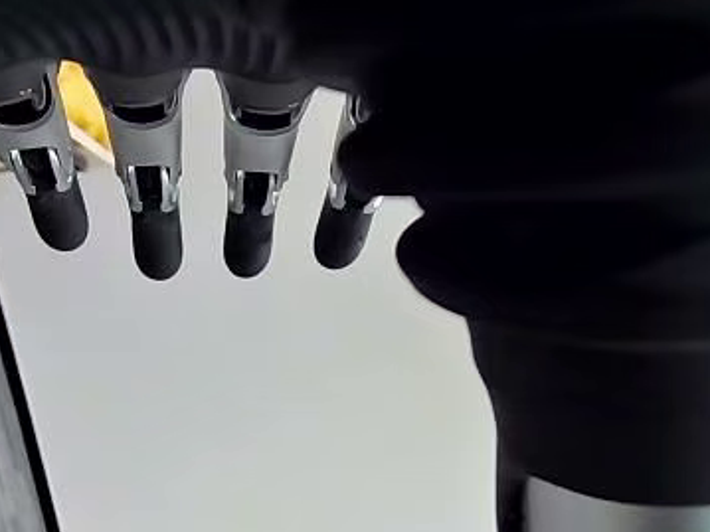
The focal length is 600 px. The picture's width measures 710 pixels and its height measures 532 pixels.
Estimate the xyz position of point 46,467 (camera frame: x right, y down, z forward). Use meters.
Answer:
(-0.900, 0.581, 1.585)

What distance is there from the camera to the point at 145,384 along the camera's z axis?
5.357 ft

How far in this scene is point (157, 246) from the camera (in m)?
0.178

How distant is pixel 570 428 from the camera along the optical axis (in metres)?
0.087

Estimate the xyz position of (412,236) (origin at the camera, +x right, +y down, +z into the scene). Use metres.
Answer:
(0.007, -0.004, 0.087)

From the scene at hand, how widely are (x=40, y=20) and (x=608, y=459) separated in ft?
0.307

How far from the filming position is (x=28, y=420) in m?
1.531

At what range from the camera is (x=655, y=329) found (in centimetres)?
7.3

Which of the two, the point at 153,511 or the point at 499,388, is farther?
the point at 153,511

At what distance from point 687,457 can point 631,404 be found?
12mm

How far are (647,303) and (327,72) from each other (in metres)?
0.044

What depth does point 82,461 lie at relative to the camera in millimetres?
1602

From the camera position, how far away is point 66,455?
1.595 meters

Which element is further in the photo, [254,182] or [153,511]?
[153,511]

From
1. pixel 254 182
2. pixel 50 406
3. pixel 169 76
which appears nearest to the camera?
pixel 169 76

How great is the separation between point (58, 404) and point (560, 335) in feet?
5.896

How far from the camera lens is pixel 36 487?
57.64 inches

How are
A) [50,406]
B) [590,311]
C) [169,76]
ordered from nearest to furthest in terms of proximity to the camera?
[590,311]
[169,76]
[50,406]

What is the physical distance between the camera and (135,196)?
160mm

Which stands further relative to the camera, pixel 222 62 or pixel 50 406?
pixel 50 406

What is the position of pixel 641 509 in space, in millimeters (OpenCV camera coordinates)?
(42, 36, 91)

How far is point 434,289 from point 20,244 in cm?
177.3

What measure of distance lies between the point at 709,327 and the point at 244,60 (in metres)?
0.062
